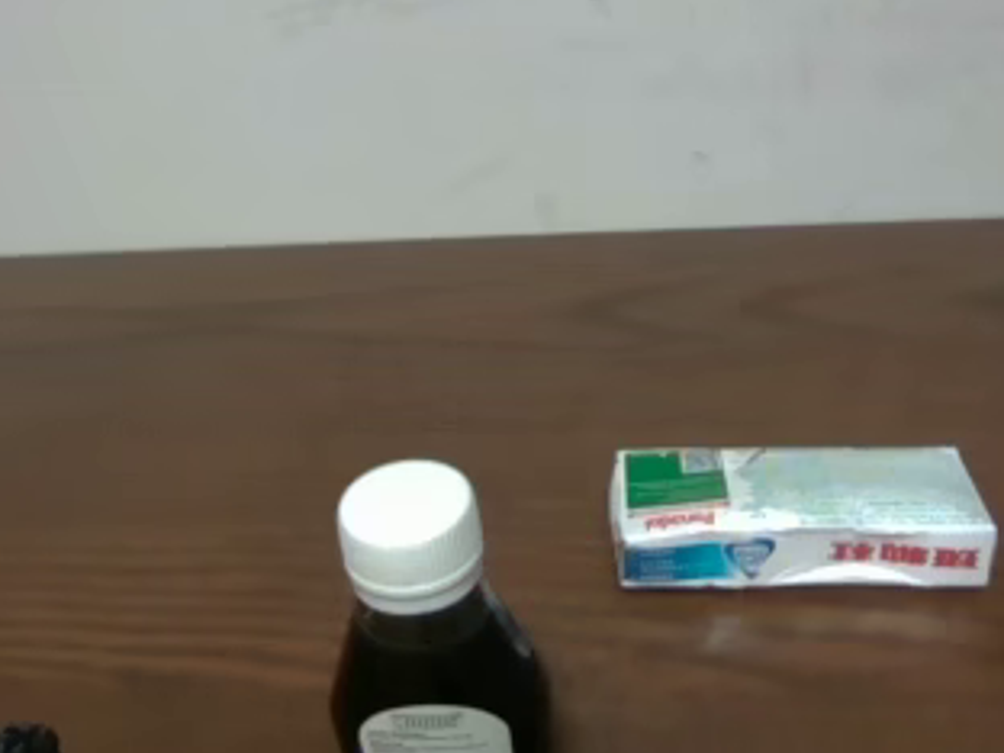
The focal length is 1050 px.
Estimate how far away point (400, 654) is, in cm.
23.0
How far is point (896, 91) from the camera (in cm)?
54.7
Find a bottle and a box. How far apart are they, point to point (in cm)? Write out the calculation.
Bottle: pixel (439, 683), depth ~ 23.2 cm
Box: pixel (738, 516), depth ~ 33.5 cm
Gap across the image ~ 8.9 cm
Depth gap = 33.5 - 23.2 = 10.3 cm
Distance = sqrt(gap across the image**2 + depth gap**2) = sqrt(8.9**2 + 10.3**2) = 13.6 cm
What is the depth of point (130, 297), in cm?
58.2
